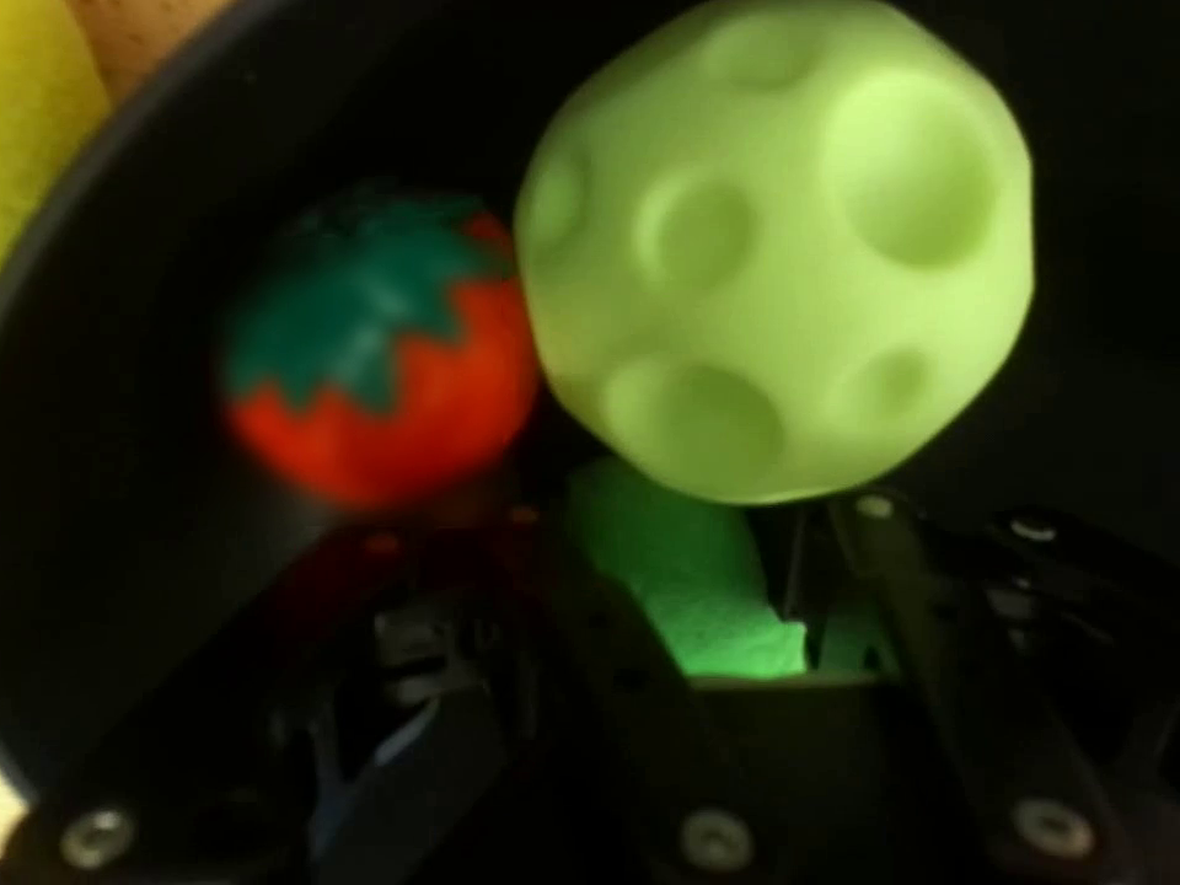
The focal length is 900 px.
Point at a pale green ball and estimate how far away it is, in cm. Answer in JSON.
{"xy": [777, 247], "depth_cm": 9.6}
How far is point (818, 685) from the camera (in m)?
0.093
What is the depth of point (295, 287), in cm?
11.5
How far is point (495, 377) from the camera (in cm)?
11.9
